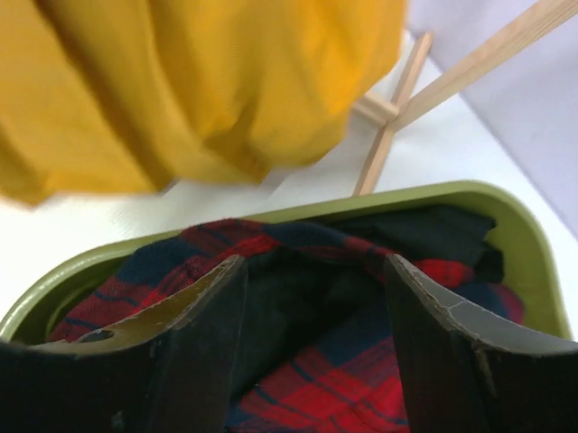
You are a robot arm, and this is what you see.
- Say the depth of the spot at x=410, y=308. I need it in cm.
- 10.8 centimetres
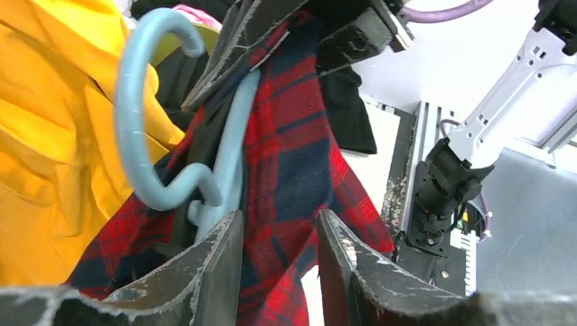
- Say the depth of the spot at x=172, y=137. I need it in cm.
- 35.5 centimetres
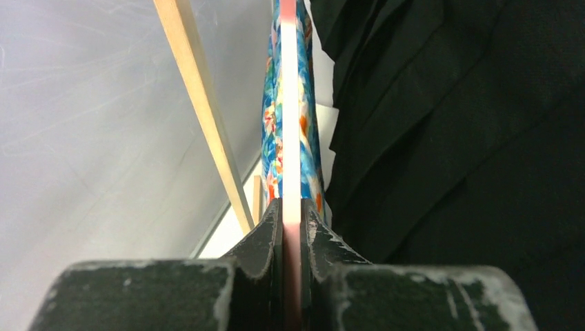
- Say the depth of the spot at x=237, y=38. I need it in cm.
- 45.9 centimetres
